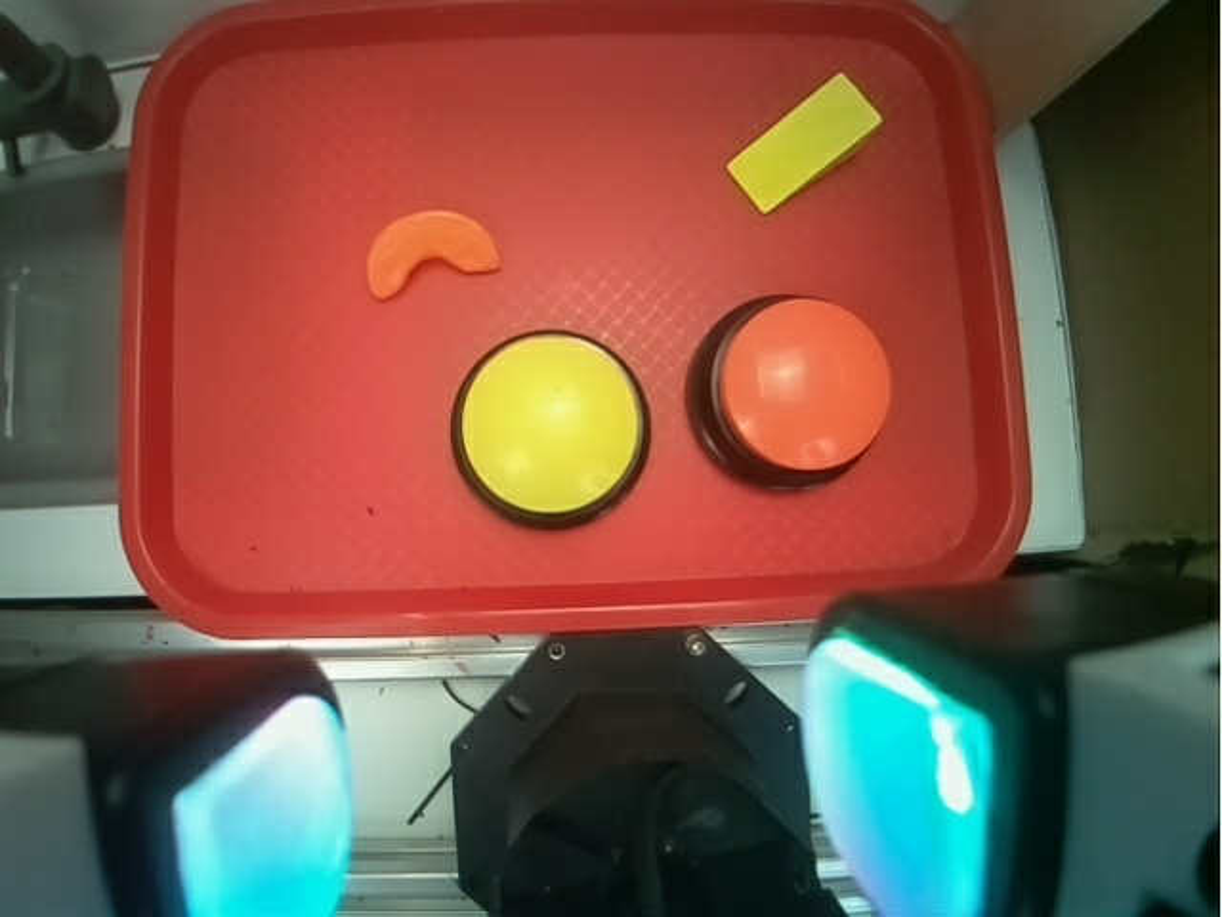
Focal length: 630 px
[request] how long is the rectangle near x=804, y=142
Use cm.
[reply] 7.0cm
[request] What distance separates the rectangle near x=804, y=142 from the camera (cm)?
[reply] 28.5cm
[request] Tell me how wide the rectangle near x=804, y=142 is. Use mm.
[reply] 32mm
